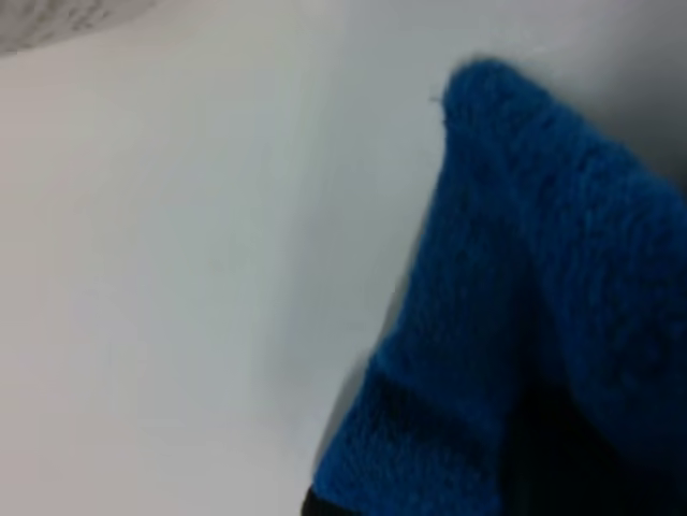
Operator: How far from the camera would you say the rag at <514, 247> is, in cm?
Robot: 12.2 cm.
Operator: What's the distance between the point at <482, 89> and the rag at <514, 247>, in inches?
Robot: 1.2 in.
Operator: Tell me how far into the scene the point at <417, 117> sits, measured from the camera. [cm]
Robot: 12.4 cm.
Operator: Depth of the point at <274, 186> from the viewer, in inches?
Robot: 5.3 in.
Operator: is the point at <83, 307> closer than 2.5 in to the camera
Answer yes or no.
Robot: No.
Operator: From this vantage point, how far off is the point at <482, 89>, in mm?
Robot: 119 mm.
